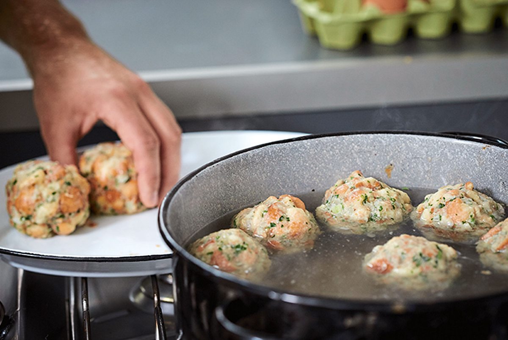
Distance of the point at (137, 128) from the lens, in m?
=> 0.879 m.
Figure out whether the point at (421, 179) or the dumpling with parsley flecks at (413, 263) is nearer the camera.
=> The dumpling with parsley flecks at (413, 263).
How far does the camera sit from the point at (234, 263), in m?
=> 0.643 m.
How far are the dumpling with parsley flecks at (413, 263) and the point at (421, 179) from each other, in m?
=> 0.128 m.
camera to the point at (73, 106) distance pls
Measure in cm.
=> 90.3 cm.
